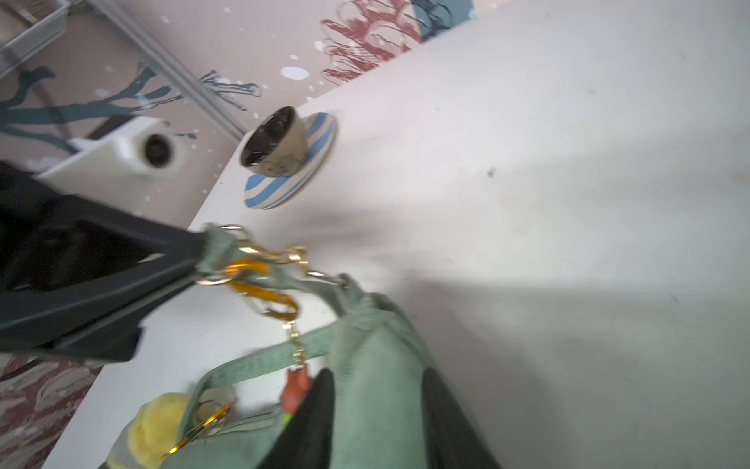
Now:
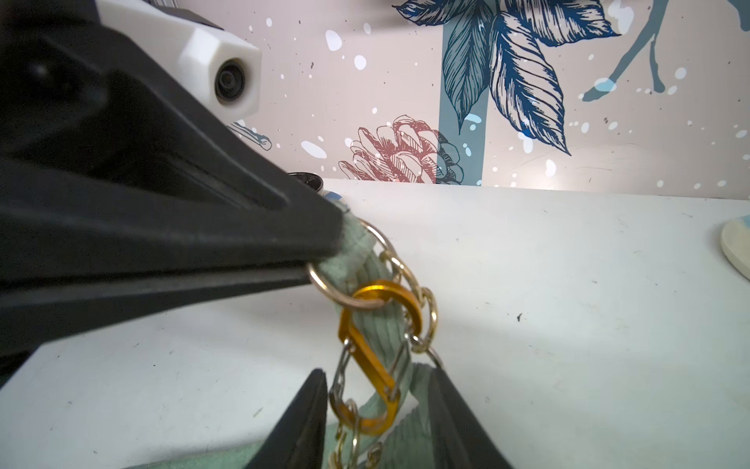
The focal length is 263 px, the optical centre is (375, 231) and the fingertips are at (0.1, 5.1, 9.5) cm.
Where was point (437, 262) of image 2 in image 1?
[415, 146]
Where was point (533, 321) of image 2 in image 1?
[507, 170]
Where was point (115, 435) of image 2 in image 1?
[226, 346]
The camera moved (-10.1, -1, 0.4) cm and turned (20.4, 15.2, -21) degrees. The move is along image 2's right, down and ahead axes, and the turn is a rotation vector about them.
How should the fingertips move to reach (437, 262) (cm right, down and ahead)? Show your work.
In image 1: (415, 146)
Lens distortion: small
With the camera's turn undone = (415, 146) rotated by (-20.4, -15.2, 21) degrees = (355, 248)
Parallax in x = 355 - 437 = -82 px
Pixels from centre = 355 - 375 = -20 px
Depth = (focal length * move right - pixels from centre * move ahead) / parallax = (263 * (-10.1) - (-20) * 0.4) / (-82) = (-2656.3 - (-8)) / (-82) = -2648.3 / (-82) = 32.3 cm
Right of the camera: about 7.6 cm
Down from the camera: about 3.5 cm
Offset = (right, down, depth) - fingertips = (7.6, 3.5, 32.3) - (0.1, 5.1, 9.5) = (7.5, -1.6, 22.8) cm
Would closing now pinch that exact spot? no
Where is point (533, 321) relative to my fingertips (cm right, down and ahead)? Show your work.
In image 1: (507, 170)
Lens distortion: small
With the camera's turn undone = (507, 170) rotated by (-20.4, -15.2, 21) degrees = (425, 300)
Parallax in x = 425 - 533 = -108 px
Pixels from centre = 425 - 375 = 50 px
Depth = (focal length * move right - pixels from centre * move ahead) / parallax = (263 * (-10.1) - 50 * 0.4) / (-108) = (-2656.3 - 20) / (-108) = -2676.3 / (-108) = 24.8 cm
Right of the camera: about 14.9 cm
Down from the camera: about 7.9 cm
Offset = (right, down, depth) - fingertips = (14.9, 7.9, 24.8) - (0.1, 5.1, 9.5) = (14.8, 2.8, 15.3) cm
Would closing now pinch that exact spot? no
